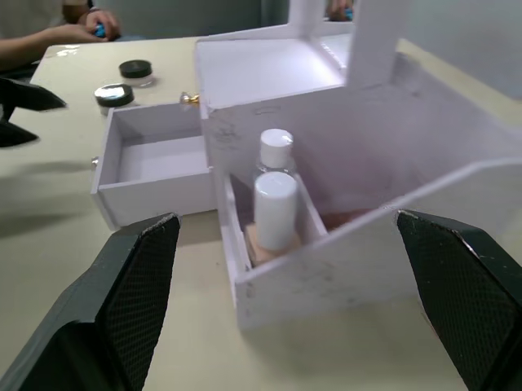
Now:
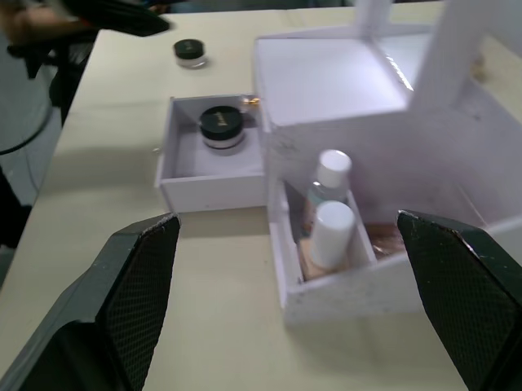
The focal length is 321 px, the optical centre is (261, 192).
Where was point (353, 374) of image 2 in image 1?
[321, 375]
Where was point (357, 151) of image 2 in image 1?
[301, 134]
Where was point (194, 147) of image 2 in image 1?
[140, 158]
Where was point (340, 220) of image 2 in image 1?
[282, 189]
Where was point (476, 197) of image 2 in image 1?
[426, 173]
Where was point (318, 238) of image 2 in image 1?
[261, 214]
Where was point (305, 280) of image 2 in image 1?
[253, 266]
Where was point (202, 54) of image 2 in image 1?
[149, 73]
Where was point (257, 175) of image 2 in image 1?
[203, 173]
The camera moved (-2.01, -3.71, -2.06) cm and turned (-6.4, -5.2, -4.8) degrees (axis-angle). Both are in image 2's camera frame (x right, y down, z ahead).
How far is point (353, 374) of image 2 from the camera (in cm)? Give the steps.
Same point in image 1: (321, 375)
Lens distortion: small
Corrected for the turn = (321, 375) rotated by (6.4, 5.2, 4.8) degrees = (334, 338)
Shift in y = 338 - 374 = -36 px
Pixels from centre = 338 - 192 = 146 px
Depth = (focal length × move down - pixels from centre × move ahead) / shift = (321 × (-3.71) - 146 × (-2.06)) / (-36) = (-1190.91 - (-300.76)) / (-36) = -890.15 / (-36) = 24.7 cm
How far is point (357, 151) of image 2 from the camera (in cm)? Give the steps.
Same point in image 1: (301, 134)
Lens distortion: small
Corrected for the turn = (301, 134) rotated by (6.4, 5.2, 4.8) degrees = (339, 100)
Shift in y = 100 - 151 = -51 px
Pixels from centre = 100 - 192 = -92 px
Depth = (focal length × move down - pixels from centre × move ahead) / shift = (321 × (-3.71) - (-92) × (-2.06)) / (-51) = (-1190.91 - 189.52) / (-51) = -1380.43 / (-51) = 27.1 cm
